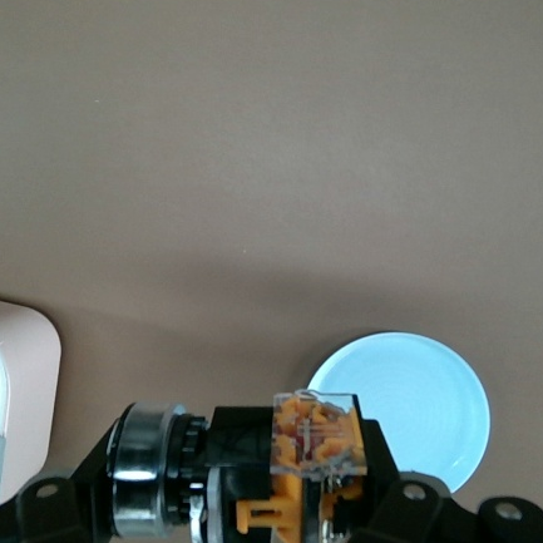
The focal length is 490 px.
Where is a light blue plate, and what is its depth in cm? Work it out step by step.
Location: (411, 384)
Endpoints: (352, 342), (480, 458)
Size in the image = sqrt((480 - 352)^2 + (458 - 342)^2) = 173 px
Physical size: about 17.1 cm
Depth = focal length * physical size / size in the image = 490 * 17.1 / 173 = 48.4 cm
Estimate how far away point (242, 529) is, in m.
0.116
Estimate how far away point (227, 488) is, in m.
0.115
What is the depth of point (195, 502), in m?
0.117
